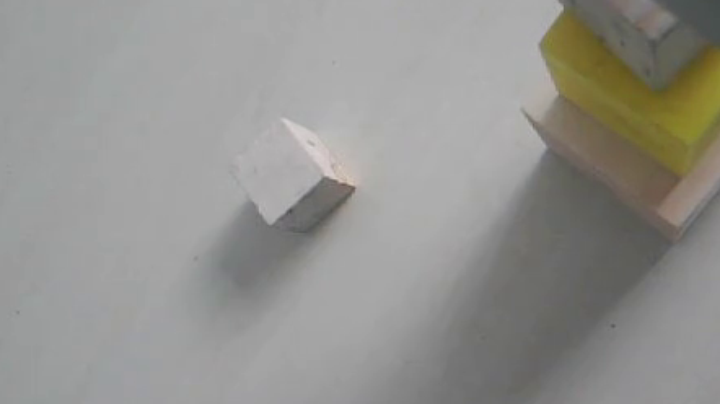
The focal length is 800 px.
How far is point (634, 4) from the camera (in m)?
0.206
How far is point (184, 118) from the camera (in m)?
0.455
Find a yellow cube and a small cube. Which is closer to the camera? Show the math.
Yellow cube: at (678, 119), depth ≈ 25.1 cm
Small cube: at (290, 176), depth ≈ 39.3 cm
Comparison: 25.1 < 39.3
Closer: yellow cube
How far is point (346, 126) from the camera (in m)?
0.430
